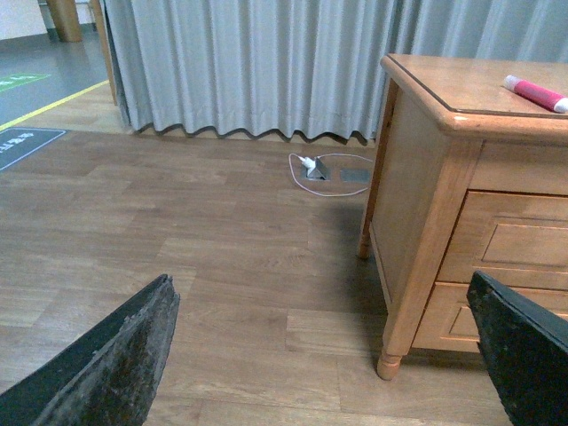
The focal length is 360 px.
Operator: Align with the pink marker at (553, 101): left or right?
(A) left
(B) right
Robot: (B)
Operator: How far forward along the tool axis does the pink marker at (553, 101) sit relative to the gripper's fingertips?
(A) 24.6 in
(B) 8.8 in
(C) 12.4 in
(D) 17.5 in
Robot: (C)
